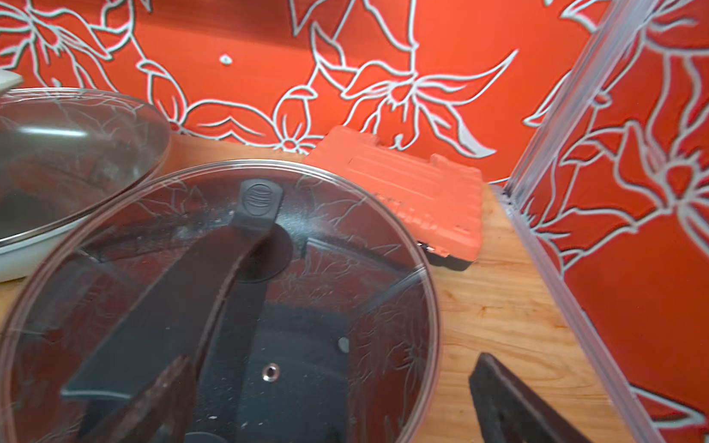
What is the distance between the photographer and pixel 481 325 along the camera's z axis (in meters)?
0.35

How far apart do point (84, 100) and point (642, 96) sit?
2.532ft

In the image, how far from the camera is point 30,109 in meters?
0.36

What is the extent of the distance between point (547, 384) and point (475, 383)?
0.29 m

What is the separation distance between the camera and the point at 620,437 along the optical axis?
294 millimetres

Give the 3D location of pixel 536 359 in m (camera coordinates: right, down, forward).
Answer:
(0.195, 0.138, 0.334)

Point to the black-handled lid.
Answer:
(216, 312)

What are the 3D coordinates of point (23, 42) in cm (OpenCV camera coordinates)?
(-58.2, -29.2, 44.8)

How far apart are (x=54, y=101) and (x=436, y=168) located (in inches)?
22.72

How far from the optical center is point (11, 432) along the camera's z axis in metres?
0.14

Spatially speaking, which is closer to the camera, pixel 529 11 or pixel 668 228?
pixel 668 228

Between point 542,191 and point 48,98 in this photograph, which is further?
point 542,191

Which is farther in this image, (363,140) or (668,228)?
(363,140)

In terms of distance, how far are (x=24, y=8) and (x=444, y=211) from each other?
735mm

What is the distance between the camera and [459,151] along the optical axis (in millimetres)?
570

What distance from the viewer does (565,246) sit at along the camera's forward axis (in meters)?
0.50

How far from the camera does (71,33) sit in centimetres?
44.1

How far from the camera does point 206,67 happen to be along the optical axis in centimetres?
47.8
